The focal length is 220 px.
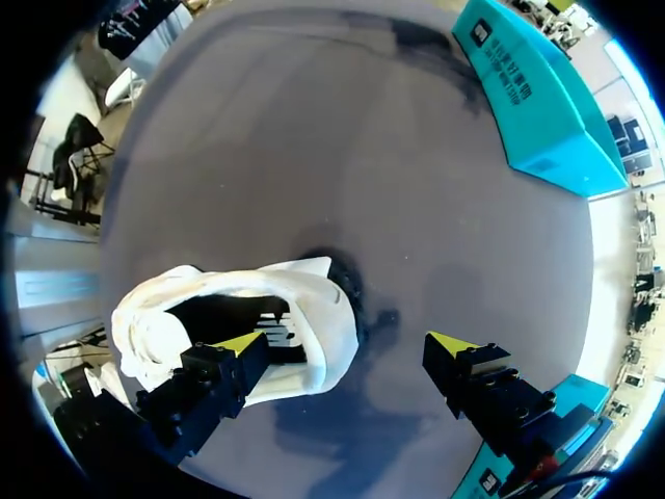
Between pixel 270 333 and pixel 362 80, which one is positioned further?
pixel 362 80

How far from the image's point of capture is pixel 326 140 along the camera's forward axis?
0.683ft

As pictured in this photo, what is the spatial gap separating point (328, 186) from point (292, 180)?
37mm

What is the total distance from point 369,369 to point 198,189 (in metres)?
0.270

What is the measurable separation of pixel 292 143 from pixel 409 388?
0.298 metres

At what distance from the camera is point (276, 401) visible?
0.197m

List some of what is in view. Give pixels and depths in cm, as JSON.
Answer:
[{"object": "shoe", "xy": [317, 344], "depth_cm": 9.0}, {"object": "bare table", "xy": [343, 157], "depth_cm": 20.9}]

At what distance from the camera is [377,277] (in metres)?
0.208

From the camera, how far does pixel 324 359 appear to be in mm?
88

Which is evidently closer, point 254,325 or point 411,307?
point 254,325

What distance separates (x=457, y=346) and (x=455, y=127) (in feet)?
0.866

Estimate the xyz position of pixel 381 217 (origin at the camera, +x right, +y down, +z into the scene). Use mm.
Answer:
(34, -37, 210)

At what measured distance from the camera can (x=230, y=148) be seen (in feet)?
0.657

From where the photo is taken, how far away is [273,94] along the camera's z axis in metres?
0.205

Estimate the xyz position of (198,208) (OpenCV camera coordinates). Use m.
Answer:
(-0.162, -0.052, 0.196)

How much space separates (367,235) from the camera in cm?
20.9

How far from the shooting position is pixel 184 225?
0.194 m

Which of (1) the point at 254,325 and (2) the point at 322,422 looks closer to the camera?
(1) the point at 254,325
